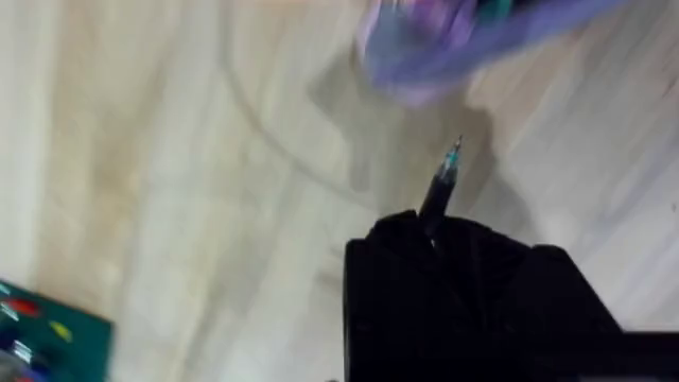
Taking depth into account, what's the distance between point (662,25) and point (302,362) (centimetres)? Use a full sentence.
From point (662,25) to point (302,362) it is 41.9 cm.

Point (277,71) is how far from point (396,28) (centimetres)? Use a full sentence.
The vector from point (396,28) to point (277,71) has a length of 11.2 cm.

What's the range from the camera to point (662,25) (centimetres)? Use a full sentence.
The distance between the lens and point (662,25) is 26.1 cm.

